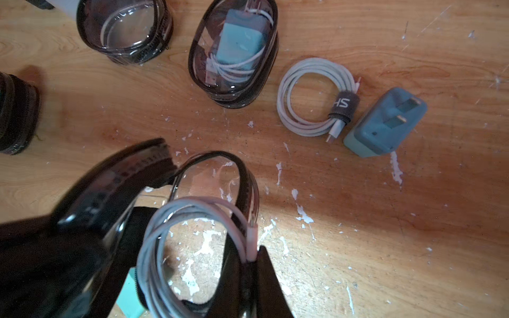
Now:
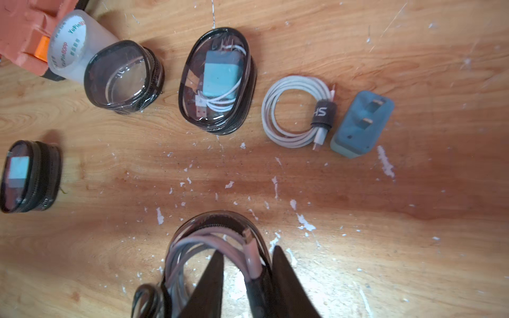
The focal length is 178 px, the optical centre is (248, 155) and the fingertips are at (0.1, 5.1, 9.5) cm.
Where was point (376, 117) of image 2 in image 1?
[407, 117]
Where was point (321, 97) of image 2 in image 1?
[344, 87]
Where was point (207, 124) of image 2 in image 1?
[215, 93]
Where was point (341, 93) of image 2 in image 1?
[364, 88]
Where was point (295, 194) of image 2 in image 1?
[298, 184]
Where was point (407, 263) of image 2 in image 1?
[397, 268]
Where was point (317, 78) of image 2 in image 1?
[344, 66]
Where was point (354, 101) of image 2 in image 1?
[384, 97]
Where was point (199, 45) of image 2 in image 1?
[219, 1]
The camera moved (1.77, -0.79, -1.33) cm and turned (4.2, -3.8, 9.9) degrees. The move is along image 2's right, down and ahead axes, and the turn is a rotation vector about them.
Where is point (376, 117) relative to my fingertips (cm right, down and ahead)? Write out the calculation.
In image 1: (407, 117)
Lens distortion: small
Corrected for the turn = (407, 117) rotated by (-4.2, 3.8, -9.9) degrees = (418, 100)
Disparity in x = 418 - 376 = 42 px
Pixels from centre = 418 - 248 = 170 px
Depth = (focal length × move right - pixels from centre × move ahead) / disparity = (178 × 1.77 - 170 × (-1.33)) / 42 = (315.06 - (-226.1)) / 42 = 541.16 / 42 = 12.9 cm
Right of the camera ≈ 9.2 cm
Down from the camera ≈ -2.6 cm
Offset = (right, down, depth) - fingertips = (9.2, -2.6, 12.9) - (0.1, 5.1, 9.5) = (9.1, -7.7, 3.4) cm
Between the fingers? no
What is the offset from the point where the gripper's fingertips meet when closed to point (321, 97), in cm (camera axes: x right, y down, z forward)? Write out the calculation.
In image 1: (344, 87)
Lens distortion: small, but non-square pixels can throw off triangulation
Estimated depth ≈ 17.6 cm
Right of the camera ≈ 7.1 cm
Down from the camera ≈ -5.3 cm
Offset = (right, down, depth) - fingertips = (7.1, -5.3, 17.6) - (0.1, 5.1, 9.5) = (7.0, -10.4, 8.1) cm
Between the fingers? no
